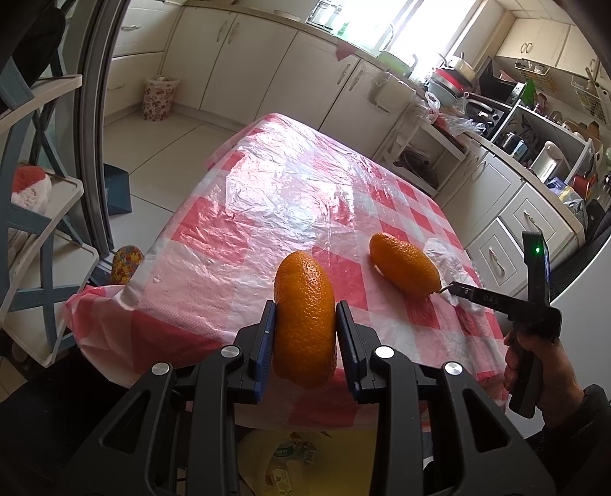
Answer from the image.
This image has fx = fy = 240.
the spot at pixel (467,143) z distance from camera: 39 inches
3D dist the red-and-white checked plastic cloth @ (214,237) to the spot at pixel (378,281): 6 inches
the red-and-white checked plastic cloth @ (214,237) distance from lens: 6 inches
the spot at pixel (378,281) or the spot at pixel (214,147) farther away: The spot at pixel (214,147)
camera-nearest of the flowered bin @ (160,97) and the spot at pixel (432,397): The spot at pixel (432,397)
